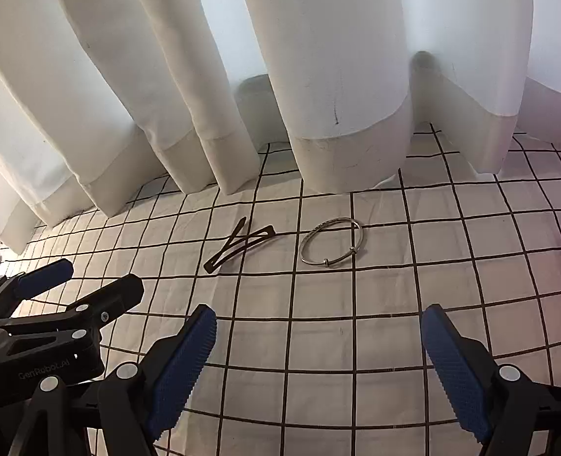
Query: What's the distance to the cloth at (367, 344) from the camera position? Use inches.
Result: Somewhere near 7.5 inches.
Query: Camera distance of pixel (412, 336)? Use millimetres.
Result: About 182 millimetres from the camera.
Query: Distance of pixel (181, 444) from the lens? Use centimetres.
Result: Roughly 18.3 centimetres from the viewpoint.
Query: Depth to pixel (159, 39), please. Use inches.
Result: 8.0 inches from the camera.
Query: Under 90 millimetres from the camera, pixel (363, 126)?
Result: no
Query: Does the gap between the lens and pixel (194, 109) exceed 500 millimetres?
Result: no
